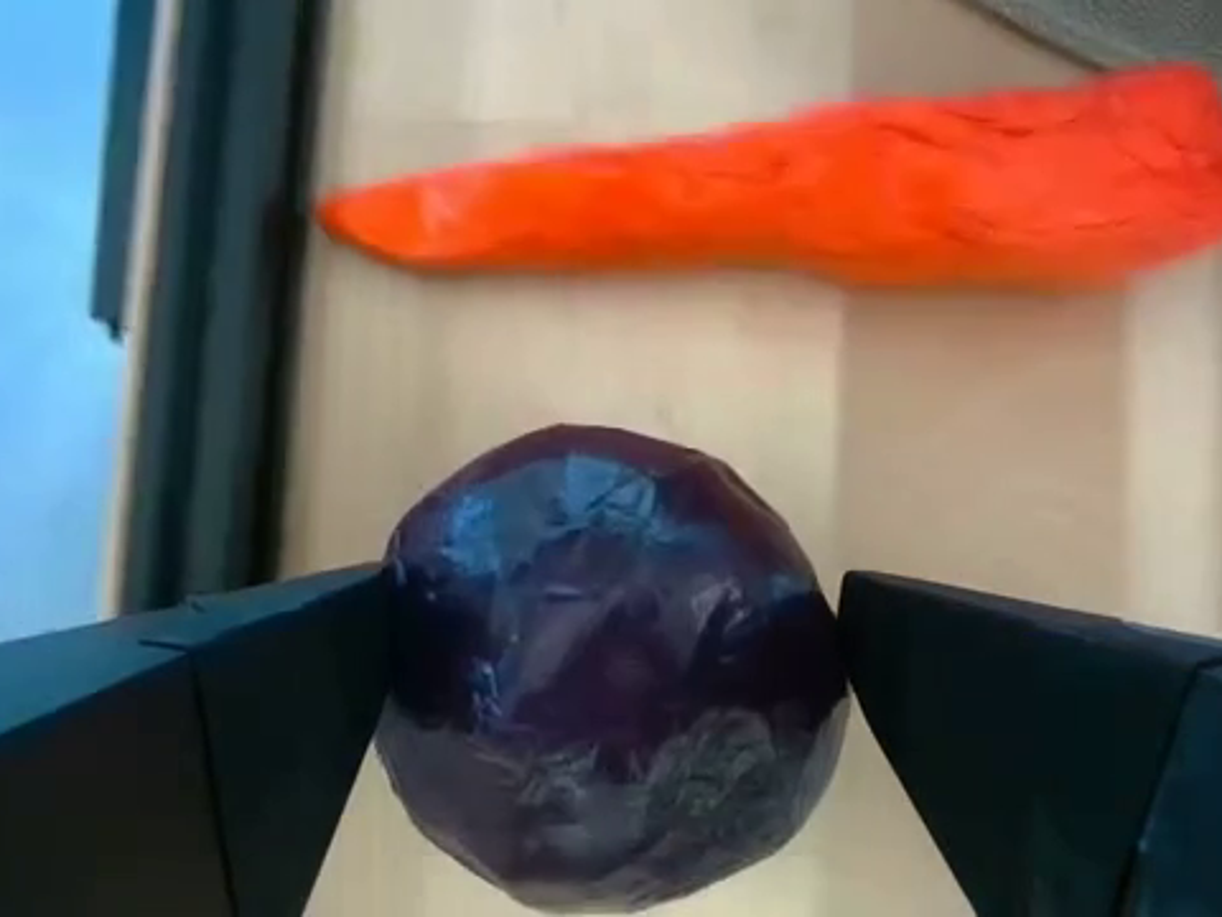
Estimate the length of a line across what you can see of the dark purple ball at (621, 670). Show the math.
Physical size ≈ 5.6 cm
Edge pixels: (391, 660), (846, 680)
Apparent size = √((846 − 391)² + (680 − 660)²) = 455 px
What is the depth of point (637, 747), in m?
0.09
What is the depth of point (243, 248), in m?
0.14
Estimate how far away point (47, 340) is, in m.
0.15
